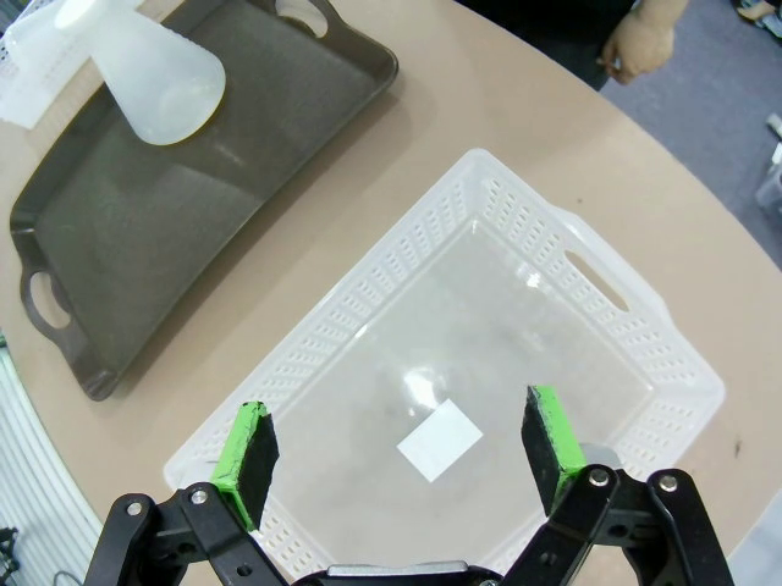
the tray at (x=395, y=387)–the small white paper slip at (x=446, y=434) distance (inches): 2
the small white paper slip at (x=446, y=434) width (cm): 4
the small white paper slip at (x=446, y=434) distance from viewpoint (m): 0.30
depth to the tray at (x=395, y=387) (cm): 31
